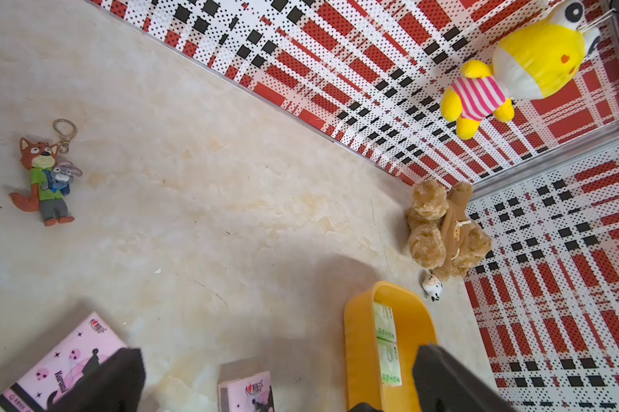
What's the lateral misalignment of the pink pack at (245, 396) relative to the jaws? Use centimeters. Round it.
3 cm left
Measure the sideways offset of the keychain charm at (52, 175) from the jaws. Use centimeters. Round it.
21 cm left
Looking at this photo, what's the depth of the pink pack at (245, 396)? Use centimeters. Round it.
approximately 30 cm
How far is the keychain charm at (52, 175) from where the picture was taken? Use centimeters. Round it.
approximately 27 cm
